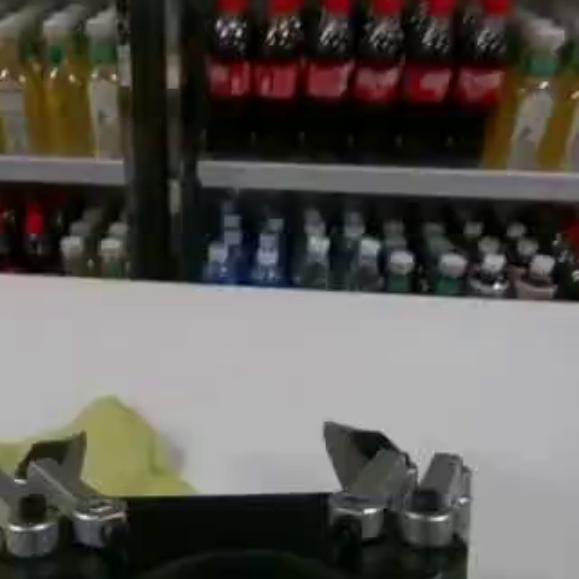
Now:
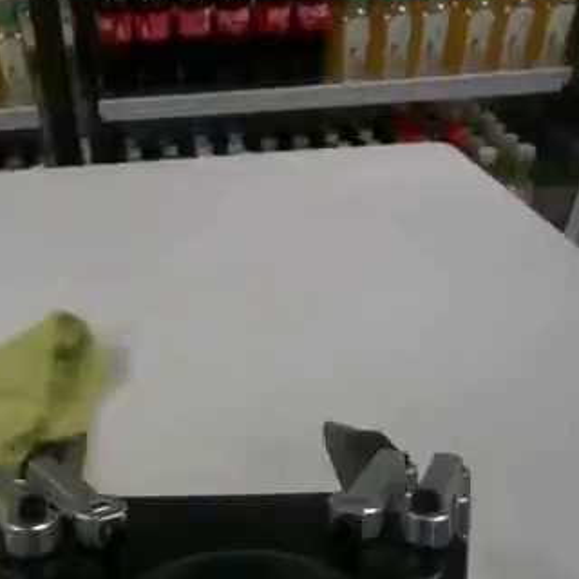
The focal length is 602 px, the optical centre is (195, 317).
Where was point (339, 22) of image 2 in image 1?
[512, 96]
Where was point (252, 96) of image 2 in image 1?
[387, 176]
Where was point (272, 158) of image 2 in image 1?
[448, 304]
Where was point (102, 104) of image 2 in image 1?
[202, 165]
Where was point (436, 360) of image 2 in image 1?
out of view
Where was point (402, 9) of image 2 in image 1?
out of view
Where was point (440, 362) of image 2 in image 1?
out of view
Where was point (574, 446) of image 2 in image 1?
out of view
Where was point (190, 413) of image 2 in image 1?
out of view
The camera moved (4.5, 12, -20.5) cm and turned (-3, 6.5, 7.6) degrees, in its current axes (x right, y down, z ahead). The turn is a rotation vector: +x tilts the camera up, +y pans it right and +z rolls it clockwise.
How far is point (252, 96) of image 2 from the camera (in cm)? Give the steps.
In image 1: (387, 176)
Lens distortion: small
Without the rotation = (387, 176) rotated by (3, -6.5, -7.6) degrees = (295, 127)
Parallax in x = 295 - 252 = 43 px
Pixels from centre = 295 - 195 = 100 px
Depth = (focal length · move right - pixels from centre · move ahead) / parallax = (602 · 4.5 - 100 · (-20.5)) / 43 = (2709 - (-2050)) / 43 = 4759 / 43 = 110.7 cm
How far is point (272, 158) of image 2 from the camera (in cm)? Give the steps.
In image 1: (448, 304)
Lens distortion: small
Without the rotation = (448, 304) rotated by (3, -6.5, -7.6) degrees = (366, 246)
Parallax in x = 366 - 272 = 94 px
Pixels from centre = 366 - 195 = 171 px
Depth = (focal length · move right - pixels from centre · move ahead) / parallax = (602 · 4.5 - 171 · (-20.5)) / 94 = (2709 - (-3505.5)) / 94 = 6214.5 / 94 = 66.1 cm
